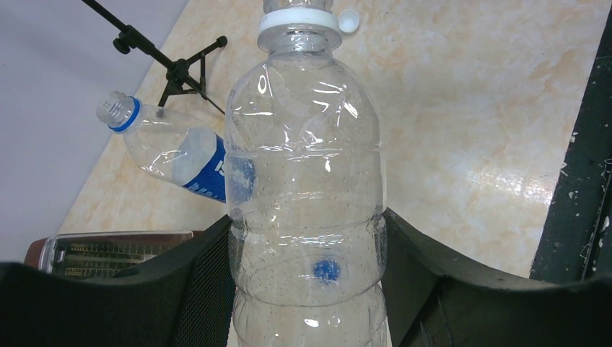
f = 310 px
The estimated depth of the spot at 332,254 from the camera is 97 mm.
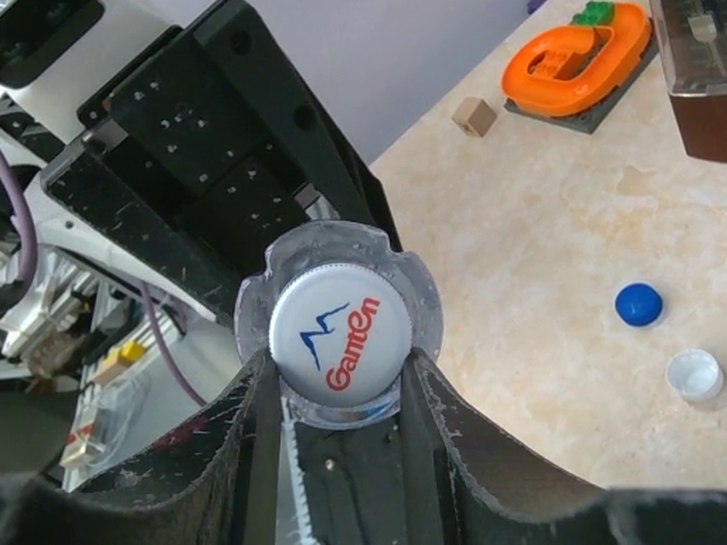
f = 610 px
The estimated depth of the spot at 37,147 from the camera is 344 mm.
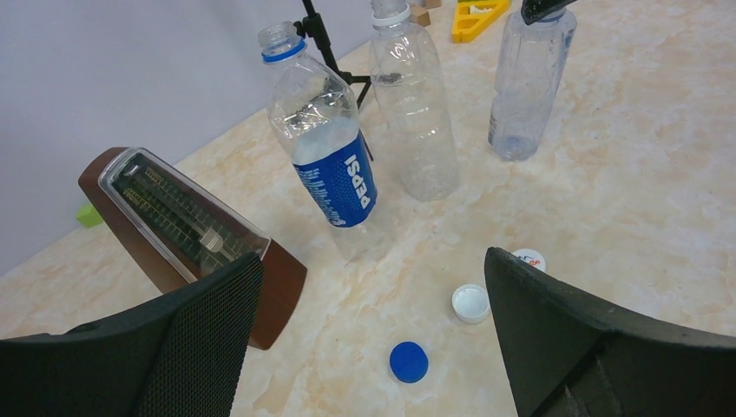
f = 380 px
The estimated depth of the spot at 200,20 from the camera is 555 mm.
